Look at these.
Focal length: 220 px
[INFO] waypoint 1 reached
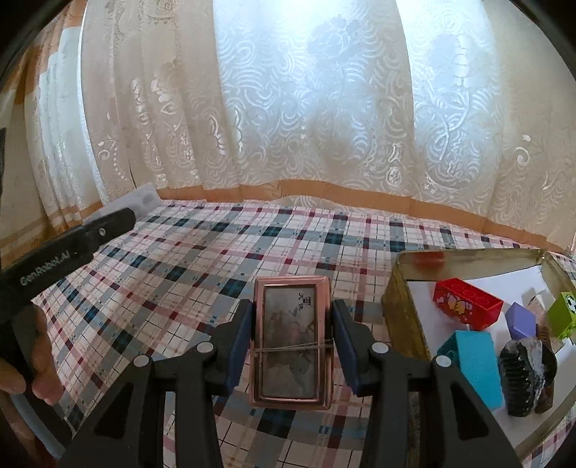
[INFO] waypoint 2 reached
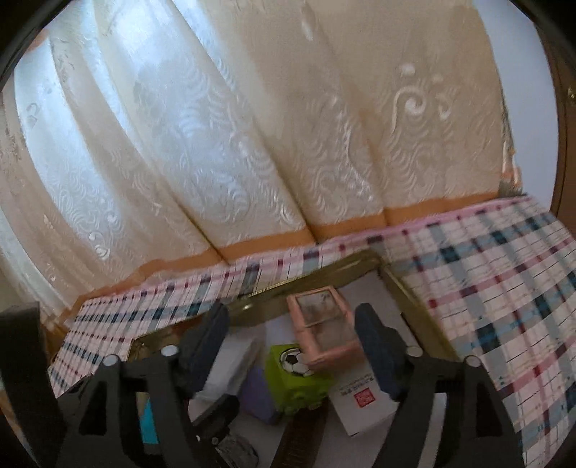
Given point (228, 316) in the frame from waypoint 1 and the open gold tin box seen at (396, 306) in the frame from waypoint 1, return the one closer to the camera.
the open gold tin box seen at (396, 306) in the frame from waypoint 1
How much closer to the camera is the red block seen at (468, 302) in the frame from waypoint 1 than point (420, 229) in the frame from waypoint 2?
121 millimeters
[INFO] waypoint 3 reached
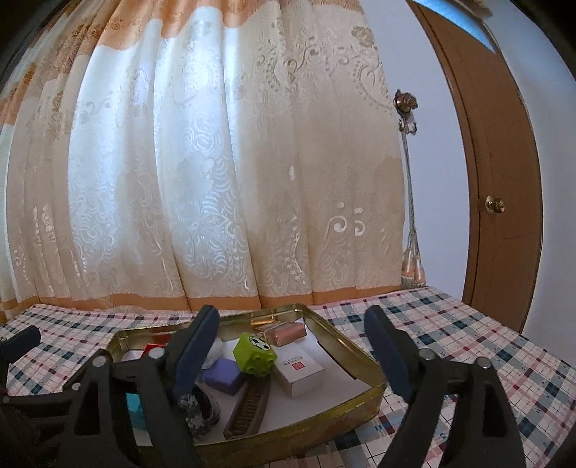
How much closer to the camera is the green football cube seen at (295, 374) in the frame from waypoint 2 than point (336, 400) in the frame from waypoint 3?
61 millimeters
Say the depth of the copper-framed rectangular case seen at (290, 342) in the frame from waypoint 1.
about 103 millimeters
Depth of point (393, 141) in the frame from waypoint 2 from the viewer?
about 197 millimeters
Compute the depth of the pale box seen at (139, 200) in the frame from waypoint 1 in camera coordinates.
about 154 millimeters
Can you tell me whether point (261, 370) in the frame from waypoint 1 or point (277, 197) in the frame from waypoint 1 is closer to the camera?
point (261, 370) in the frame from waypoint 1
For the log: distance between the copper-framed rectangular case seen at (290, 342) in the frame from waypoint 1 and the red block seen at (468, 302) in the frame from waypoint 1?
about 140 millimeters
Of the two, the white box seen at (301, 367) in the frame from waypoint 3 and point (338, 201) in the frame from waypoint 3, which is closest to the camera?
the white box seen at (301, 367) in the frame from waypoint 3
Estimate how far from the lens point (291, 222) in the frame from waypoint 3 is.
about 387 millimeters
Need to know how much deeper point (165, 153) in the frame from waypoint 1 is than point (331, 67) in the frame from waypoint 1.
about 140 millimeters
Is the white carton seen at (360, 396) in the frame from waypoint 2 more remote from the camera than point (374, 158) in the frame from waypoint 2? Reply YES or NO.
NO
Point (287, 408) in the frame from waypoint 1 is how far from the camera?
about 88 millimeters
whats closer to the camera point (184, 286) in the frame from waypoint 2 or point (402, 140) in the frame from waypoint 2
point (402, 140) in the frame from waypoint 2
